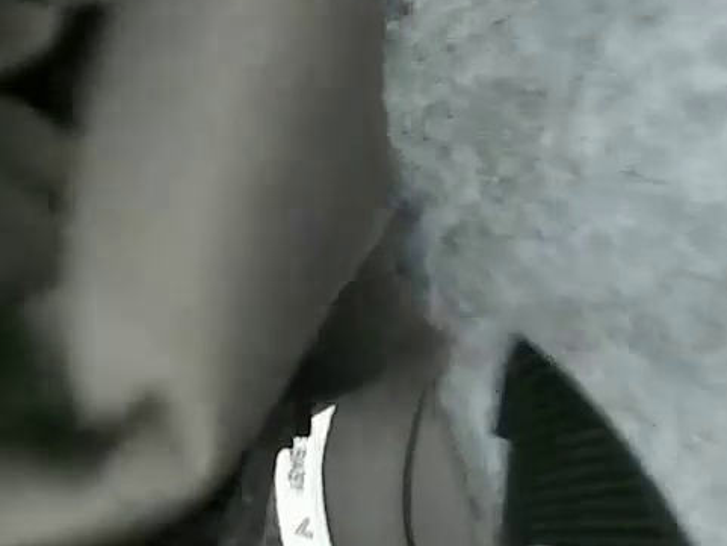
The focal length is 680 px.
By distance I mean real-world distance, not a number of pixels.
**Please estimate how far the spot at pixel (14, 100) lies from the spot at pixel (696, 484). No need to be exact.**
16 cm.

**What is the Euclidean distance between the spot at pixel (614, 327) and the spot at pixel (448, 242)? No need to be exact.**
4 cm.

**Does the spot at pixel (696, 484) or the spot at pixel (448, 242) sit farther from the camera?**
The spot at pixel (696, 484).

